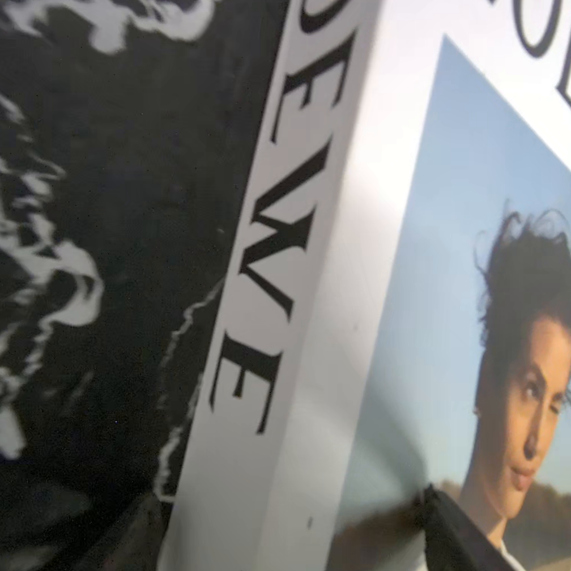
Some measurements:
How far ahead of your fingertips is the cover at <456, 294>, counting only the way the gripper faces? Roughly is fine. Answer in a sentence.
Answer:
In the gripper's forward direction, the gap from the tips to the cover at <456, 294> measures 23 mm.
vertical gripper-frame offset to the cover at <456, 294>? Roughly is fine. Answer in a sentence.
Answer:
The gripper's vertical error to the cover at <456, 294>, expressed in its own frame, is 46 mm up.
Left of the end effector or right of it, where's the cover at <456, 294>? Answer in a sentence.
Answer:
For alignment with the cover at <456, 294>, the direction of travel is right.
